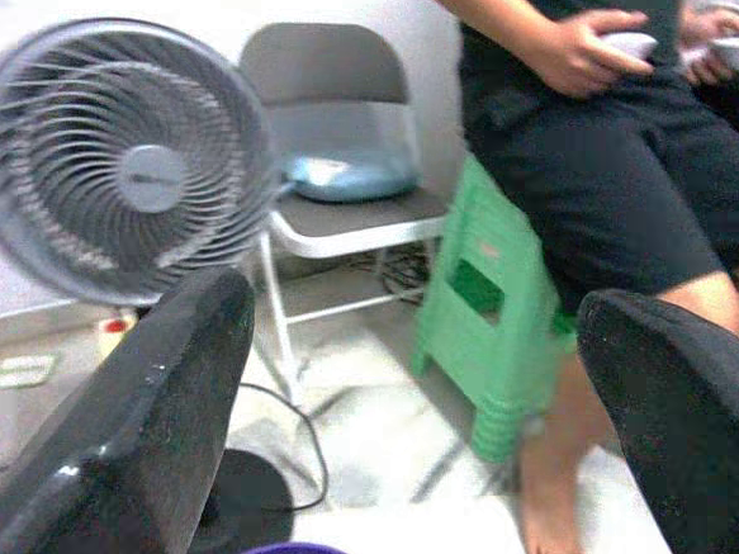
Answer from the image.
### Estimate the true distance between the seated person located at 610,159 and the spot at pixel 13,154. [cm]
I get 63.6 centimeters.

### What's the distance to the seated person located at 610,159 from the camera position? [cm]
Approximately 64.4 centimeters.

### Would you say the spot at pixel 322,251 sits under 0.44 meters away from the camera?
no

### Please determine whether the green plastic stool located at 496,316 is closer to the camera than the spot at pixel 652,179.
no

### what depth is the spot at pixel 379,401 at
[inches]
About 45.6 inches from the camera.

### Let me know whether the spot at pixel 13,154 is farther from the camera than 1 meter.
no

